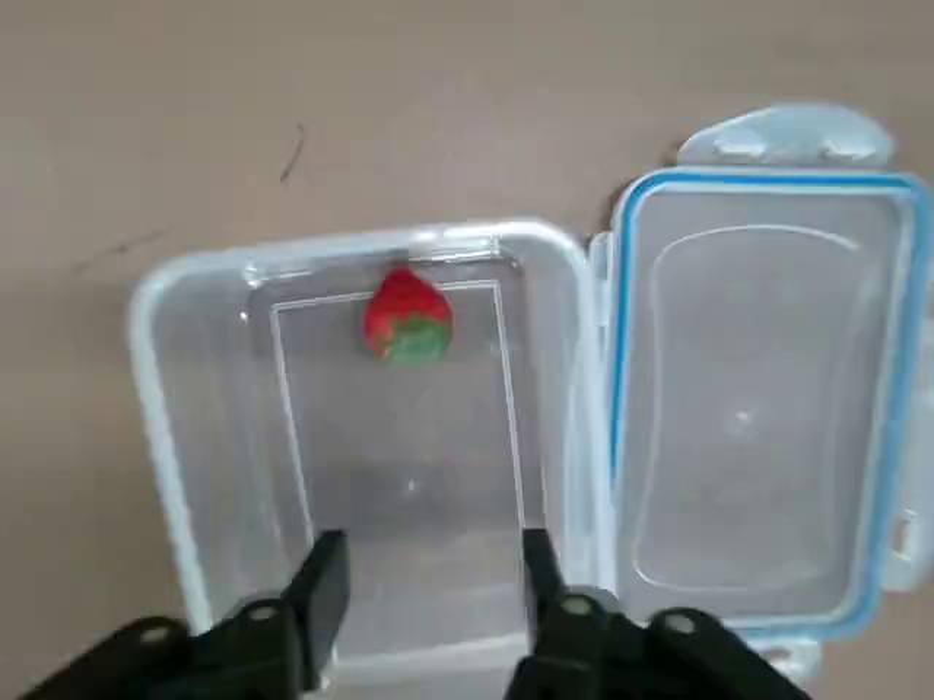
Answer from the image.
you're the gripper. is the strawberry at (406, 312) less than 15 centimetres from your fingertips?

yep

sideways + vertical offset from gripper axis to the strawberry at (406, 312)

left: 1.2 centimetres; up: 6.4 centimetres

